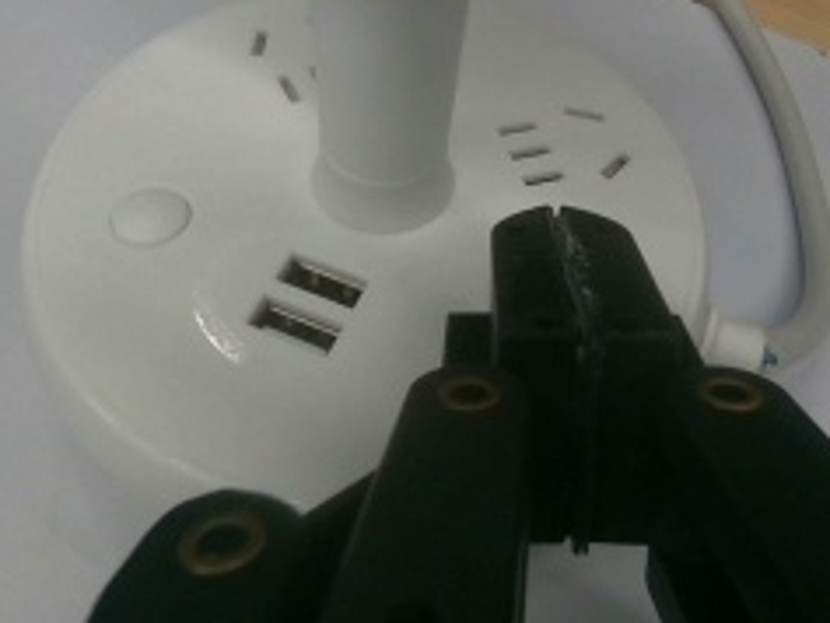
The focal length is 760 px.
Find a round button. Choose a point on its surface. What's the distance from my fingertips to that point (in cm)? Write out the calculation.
Where the fingertips would meet: pixel (538, 278), depth ~ 11.2 cm
Round button: pixel (152, 218), depth ~ 12.3 cm
Forward = object depth - fingertip depth = 12.3 - 11.2 = 1.1 cm
Right of the fingertips ~ -6.2 cm
Down from the fingertips ~ -0.9 cm
Distance = sqrt(forward**2 + right**2 + down**2) = sqrt(1.1**2 + (-6.2)**2 + (-0.9)**2) = 6.4 cm
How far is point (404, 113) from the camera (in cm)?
11.0
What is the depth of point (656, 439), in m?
0.075
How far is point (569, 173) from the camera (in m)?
0.140
